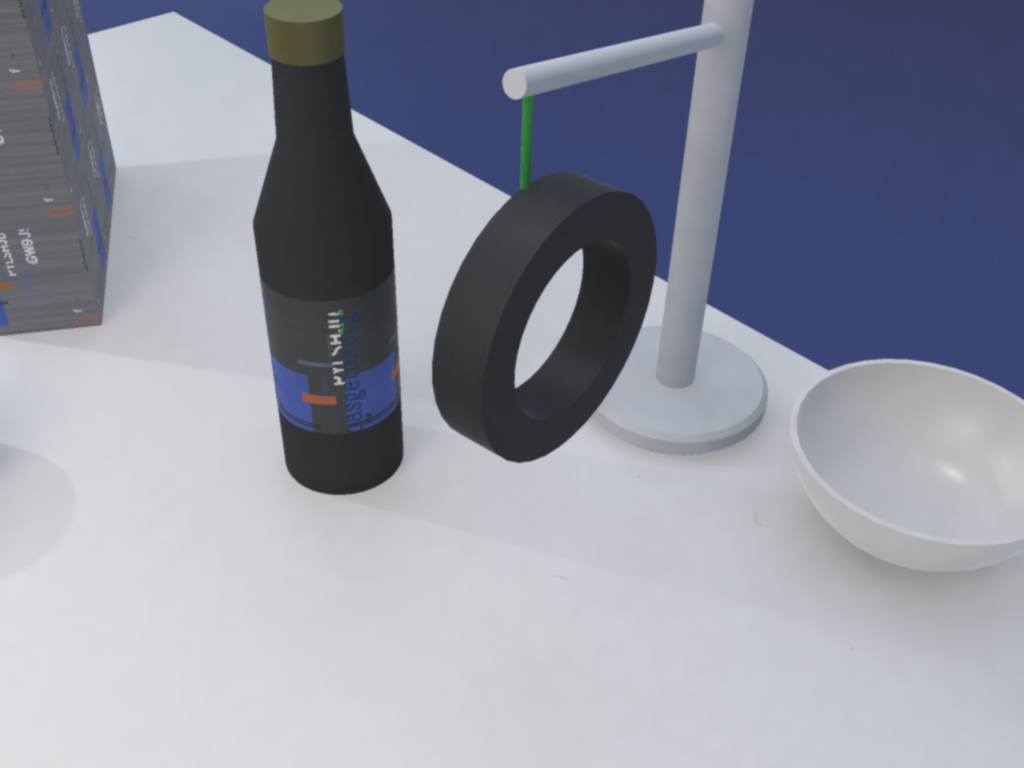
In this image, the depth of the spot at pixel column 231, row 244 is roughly 73.5 cm.
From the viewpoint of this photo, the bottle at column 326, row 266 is 47.6 cm away.
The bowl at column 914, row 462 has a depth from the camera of 57.7 cm.
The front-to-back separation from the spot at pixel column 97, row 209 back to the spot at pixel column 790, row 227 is 157.6 cm.
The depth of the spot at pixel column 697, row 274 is 56.2 cm.
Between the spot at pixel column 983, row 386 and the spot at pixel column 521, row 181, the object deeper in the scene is the spot at pixel column 983, row 386.
